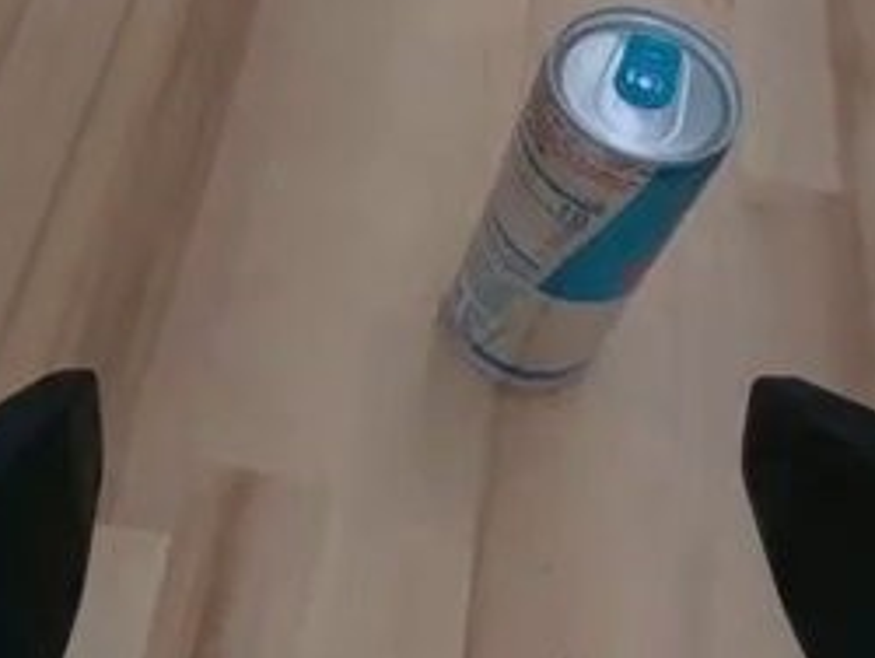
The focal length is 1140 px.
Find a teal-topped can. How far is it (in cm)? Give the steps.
Location: (586, 201)
Edge pixels: (508, 149), (664, 243)
Span in pixels = √((664 − 508)² + (243 − 149)²) = 182 px
Physical span ≈ 4.9 cm
Distance from the camera = focal length × physical span / span in pixels = 1140 × 4.9 / 182 = 30.7 cm
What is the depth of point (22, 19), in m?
0.45
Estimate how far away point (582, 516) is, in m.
0.37
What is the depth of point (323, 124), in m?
0.44
